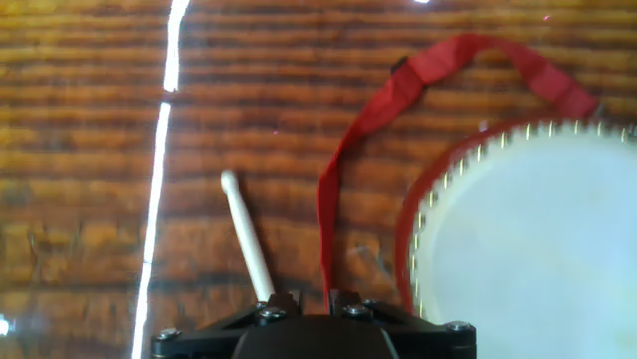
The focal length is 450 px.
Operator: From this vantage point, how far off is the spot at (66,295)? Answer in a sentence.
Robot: The spot at (66,295) appears at a camera distance of 41.6 cm.
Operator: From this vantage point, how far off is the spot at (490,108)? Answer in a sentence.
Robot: The spot at (490,108) appears at a camera distance of 34.8 cm.
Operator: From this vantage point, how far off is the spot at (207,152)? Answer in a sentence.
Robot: The spot at (207,152) appears at a camera distance of 38.9 cm.
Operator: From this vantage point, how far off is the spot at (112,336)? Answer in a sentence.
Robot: The spot at (112,336) appears at a camera distance of 40.9 cm.
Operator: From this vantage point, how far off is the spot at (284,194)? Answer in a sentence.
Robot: The spot at (284,194) appears at a camera distance of 37.8 cm.
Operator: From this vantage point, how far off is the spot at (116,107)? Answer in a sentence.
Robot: The spot at (116,107) appears at a camera distance of 40.3 cm.
